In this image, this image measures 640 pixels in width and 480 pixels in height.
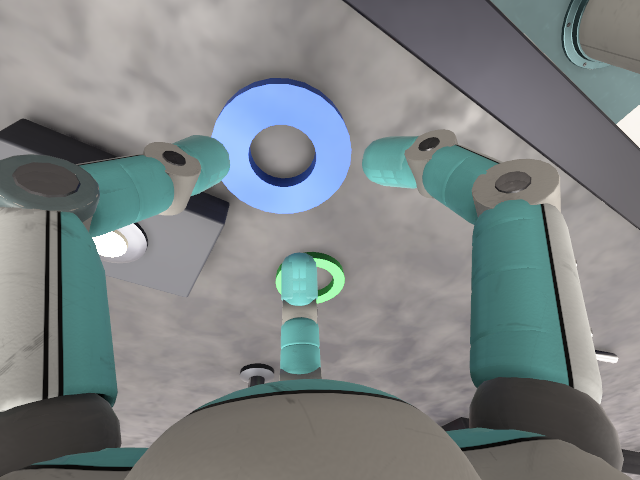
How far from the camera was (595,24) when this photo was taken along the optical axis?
0.551 meters

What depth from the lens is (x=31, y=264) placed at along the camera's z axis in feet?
0.210

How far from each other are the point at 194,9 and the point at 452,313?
352mm

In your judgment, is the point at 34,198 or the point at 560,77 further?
the point at 560,77

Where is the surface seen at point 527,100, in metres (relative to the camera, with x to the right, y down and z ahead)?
(0.131, -0.088, 0.200)

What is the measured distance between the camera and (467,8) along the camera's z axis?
16.6cm

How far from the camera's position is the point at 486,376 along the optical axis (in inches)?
2.54

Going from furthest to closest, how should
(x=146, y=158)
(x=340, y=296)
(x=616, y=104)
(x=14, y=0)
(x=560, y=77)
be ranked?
(x=616, y=104) > (x=340, y=296) > (x=560, y=77) > (x=14, y=0) > (x=146, y=158)

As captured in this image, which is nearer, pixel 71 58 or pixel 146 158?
pixel 146 158

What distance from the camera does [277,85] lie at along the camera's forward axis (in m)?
0.178

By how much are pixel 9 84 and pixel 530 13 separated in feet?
2.511

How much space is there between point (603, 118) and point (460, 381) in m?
0.396

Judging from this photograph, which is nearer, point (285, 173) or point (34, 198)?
point (34, 198)

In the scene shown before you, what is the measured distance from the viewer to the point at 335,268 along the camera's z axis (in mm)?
284

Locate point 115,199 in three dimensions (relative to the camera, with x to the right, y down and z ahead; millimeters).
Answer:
(-59, -12, 92)

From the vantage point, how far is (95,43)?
169 mm

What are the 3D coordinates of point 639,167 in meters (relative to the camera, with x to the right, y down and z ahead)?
(0.241, -0.055, 0.239)

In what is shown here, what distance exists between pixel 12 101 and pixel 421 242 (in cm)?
29.8

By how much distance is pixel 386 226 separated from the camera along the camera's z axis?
26.7 cm

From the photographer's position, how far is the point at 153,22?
0.165 meters

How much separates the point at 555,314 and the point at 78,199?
0.369 ft

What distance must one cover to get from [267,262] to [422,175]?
0.190 m

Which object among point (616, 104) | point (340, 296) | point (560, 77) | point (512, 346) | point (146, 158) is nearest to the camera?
point (512, 346)
